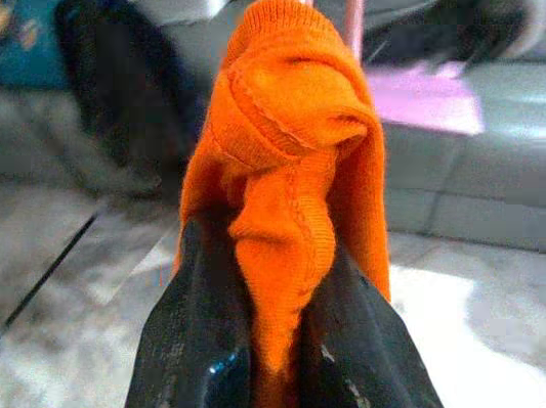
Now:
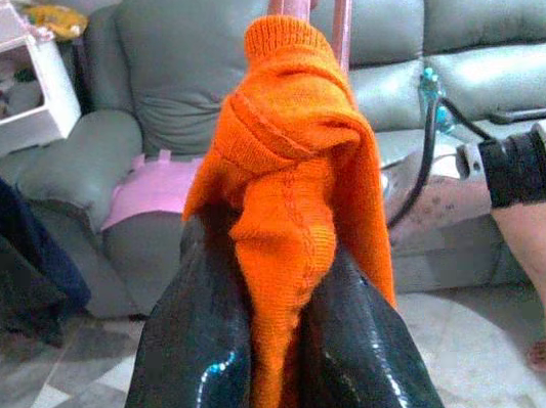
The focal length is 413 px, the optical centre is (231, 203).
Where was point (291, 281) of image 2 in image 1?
moved
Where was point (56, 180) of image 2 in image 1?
[201, 54]
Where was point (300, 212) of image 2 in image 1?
moved
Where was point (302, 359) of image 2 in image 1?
on the gripper
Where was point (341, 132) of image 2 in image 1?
on the gripper
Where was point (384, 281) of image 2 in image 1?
on the gripper
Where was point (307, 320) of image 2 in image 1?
on the gripper
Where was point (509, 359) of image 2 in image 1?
out of view
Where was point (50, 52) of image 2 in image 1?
out of view
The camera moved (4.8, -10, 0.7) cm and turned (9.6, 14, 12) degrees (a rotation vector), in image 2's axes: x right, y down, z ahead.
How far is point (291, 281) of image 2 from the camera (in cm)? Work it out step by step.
Match in image 1: it moved, so can't triangulate
Depth ≈ 6.0 cm
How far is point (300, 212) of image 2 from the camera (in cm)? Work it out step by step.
Match in image 1: it moved, so can't triangulate
Depth ≈ 6.5 cm
